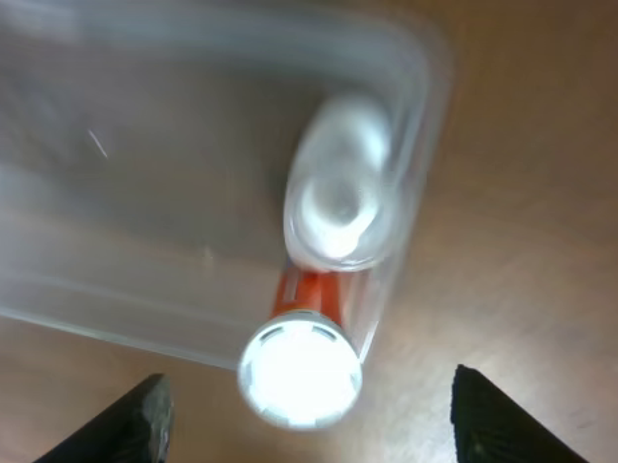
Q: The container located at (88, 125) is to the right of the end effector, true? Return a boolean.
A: false
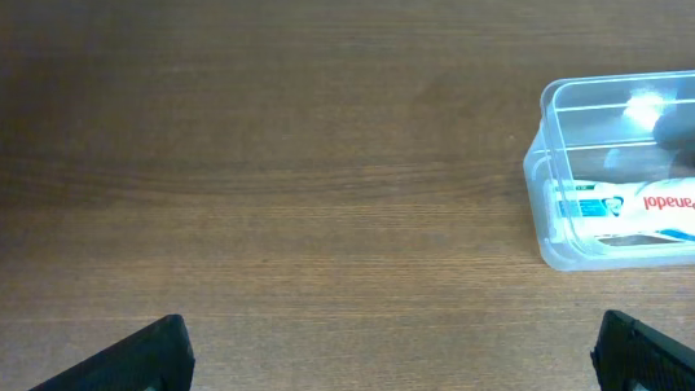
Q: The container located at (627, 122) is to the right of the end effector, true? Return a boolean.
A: true
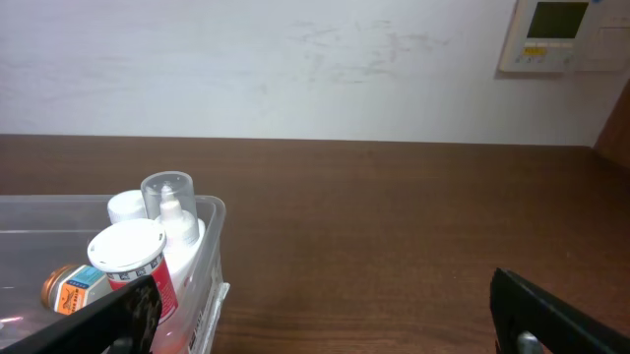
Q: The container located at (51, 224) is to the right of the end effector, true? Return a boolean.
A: false
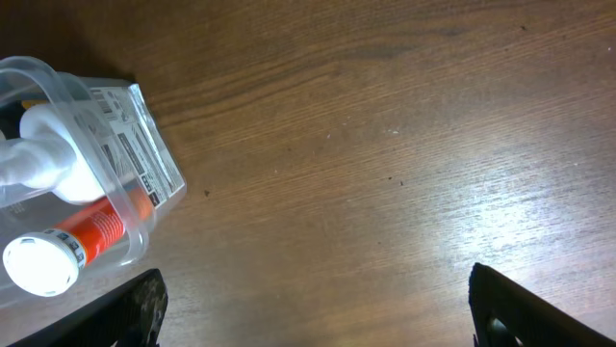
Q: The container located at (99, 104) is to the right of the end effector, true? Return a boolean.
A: false
